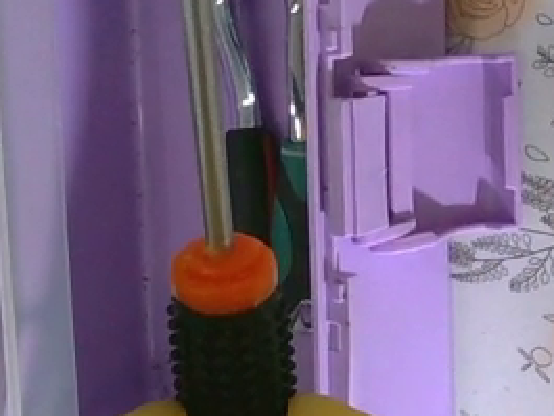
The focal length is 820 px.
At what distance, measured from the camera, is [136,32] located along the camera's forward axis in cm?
31.9

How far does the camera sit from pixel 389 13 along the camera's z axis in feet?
0.679

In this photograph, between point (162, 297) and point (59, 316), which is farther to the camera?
point (162, 297)

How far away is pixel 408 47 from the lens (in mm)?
216

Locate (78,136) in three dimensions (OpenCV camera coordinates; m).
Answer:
(-0.075, -0.027, 0.302)

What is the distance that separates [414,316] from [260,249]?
0.146 metres

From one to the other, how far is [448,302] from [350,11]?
0.100 meters

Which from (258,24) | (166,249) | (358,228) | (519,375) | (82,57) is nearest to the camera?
(358,228)

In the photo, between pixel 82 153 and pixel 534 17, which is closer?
pixel 534 17

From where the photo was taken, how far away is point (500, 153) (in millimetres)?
225

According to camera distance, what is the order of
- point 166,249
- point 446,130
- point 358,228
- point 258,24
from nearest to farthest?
point 358,228 < point 446,130 < point 258,24 < point 166,249

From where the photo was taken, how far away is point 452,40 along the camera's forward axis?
240 millimetres

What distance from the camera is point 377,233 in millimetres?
197

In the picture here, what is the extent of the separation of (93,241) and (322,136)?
153 mm

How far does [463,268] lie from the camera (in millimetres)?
251

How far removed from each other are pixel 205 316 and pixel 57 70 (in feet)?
0.749

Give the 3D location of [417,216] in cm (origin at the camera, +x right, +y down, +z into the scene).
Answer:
(3.6, 0.2, 21.6)

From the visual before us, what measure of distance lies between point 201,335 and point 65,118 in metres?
0.227

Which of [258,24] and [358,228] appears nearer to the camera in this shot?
[358,228]

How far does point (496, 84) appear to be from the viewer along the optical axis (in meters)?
0.224

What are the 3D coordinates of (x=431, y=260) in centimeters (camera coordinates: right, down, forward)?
(4.3, 1.4, 23.5)

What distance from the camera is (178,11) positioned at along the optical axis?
30.4 centimetres

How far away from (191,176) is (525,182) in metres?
0.130
